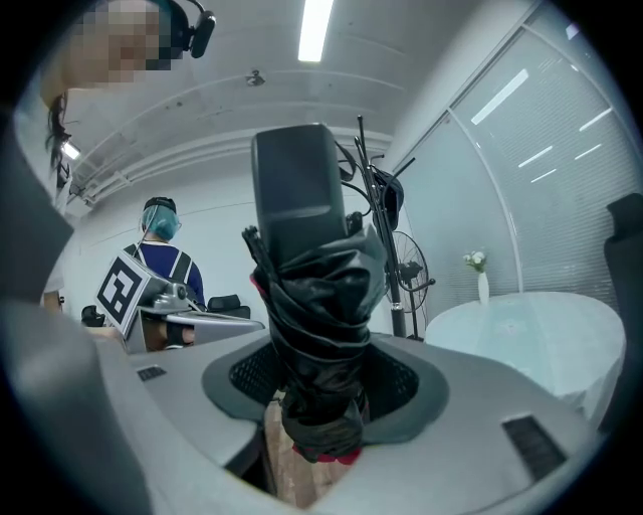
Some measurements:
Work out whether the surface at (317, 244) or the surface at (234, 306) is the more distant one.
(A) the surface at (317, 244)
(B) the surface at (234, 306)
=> (B)
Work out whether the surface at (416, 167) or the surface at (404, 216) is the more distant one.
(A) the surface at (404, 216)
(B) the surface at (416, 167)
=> (A)
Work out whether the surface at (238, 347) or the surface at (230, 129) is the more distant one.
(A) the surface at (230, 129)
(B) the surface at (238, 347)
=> (A)
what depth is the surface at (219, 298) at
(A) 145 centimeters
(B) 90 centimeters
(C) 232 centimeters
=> (A)
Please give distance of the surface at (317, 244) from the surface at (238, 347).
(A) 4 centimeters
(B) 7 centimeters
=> (B)
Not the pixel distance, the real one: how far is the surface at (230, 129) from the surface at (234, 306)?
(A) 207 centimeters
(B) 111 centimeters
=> (A)
